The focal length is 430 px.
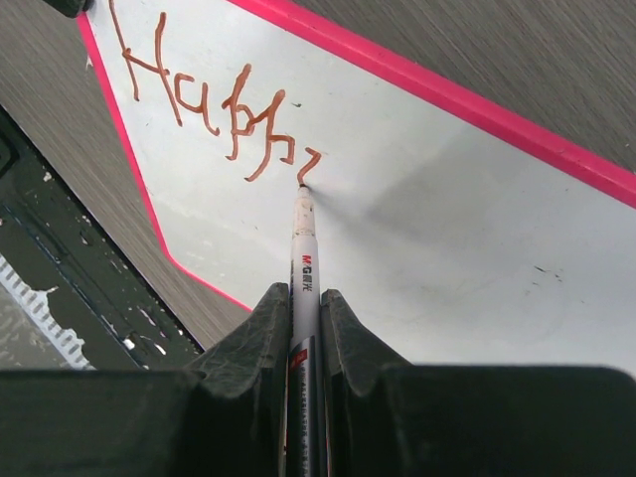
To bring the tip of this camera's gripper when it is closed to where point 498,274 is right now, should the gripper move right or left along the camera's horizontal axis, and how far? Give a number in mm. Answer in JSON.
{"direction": "right", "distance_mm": 74}

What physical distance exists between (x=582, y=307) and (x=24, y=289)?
0.482 meters

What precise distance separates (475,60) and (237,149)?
226mm

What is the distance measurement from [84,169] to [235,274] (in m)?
0.205

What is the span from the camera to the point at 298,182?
0.594 feet

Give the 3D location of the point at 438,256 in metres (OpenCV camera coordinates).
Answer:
(0.049, 0.008, 0.176)

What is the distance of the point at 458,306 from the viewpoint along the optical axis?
0.197 m

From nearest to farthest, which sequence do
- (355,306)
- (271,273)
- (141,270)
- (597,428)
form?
(597,428)
(355,306)
(271,273)
(141,270)

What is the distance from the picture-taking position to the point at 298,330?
11.9 centimetres

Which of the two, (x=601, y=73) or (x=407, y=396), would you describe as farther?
(x=601, y=73)

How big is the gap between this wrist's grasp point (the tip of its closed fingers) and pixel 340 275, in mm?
84

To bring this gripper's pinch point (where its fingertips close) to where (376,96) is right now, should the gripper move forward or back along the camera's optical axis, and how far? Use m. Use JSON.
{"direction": "back", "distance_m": 0.021}

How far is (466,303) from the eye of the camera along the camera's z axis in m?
0.192

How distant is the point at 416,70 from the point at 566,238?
2.78 inches

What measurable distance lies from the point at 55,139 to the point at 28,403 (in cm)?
44.3

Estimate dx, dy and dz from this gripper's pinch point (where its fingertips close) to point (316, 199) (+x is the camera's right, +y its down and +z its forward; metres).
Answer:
(0.004, -0.037, 0.035)

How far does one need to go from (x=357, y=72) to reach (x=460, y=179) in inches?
1.83

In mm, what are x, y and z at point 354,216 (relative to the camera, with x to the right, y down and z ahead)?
(15, -9, 183)

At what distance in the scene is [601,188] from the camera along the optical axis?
0.114 metres

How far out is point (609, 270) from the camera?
5.35 inches

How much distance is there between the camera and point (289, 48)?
0.129 metres

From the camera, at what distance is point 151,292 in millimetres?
407

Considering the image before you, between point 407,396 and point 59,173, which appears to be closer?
point 407,396

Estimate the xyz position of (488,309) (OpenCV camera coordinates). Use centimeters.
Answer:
(7.4, 3.1, 18.7)

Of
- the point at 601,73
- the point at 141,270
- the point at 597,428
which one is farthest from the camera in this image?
the point at 141,270

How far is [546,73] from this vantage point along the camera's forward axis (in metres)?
0.313
